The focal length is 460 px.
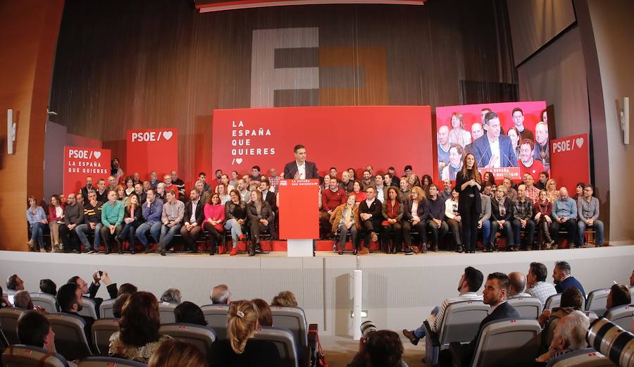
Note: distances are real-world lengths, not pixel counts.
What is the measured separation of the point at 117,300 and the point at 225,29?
27.5ft

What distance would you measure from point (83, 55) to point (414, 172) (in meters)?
8.08

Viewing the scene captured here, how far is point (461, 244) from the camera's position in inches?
239

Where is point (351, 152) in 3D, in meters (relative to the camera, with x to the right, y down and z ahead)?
(0.65, -0.59, 8.80)

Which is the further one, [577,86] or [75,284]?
[577,86]

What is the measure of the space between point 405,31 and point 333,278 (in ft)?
22.7

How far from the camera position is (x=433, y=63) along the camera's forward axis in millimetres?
9992

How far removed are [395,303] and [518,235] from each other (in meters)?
2.40

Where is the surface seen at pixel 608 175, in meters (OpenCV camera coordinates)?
(4.42, -0.12, 7.05)

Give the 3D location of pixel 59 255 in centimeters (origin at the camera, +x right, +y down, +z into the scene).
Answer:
(-332, 93, 599)

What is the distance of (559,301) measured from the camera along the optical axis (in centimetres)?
325

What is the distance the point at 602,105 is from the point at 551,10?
7.37ft

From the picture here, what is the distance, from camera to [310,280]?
195 inches

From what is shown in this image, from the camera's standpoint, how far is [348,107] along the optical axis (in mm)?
8836

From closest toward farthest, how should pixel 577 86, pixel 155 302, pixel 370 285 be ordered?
pixel 155 302 → pixel 370 285 → pixel 577 86

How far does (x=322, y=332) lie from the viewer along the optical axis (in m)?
4.86

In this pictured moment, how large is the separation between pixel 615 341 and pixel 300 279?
3964mm

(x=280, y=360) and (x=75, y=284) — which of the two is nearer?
(x=280, y=360)

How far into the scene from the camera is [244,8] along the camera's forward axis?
407 inches

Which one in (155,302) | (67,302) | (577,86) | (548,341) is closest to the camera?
(155,302)

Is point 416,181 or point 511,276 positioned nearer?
point 511,276

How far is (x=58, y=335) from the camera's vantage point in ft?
8.92

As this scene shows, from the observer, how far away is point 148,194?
6605mm
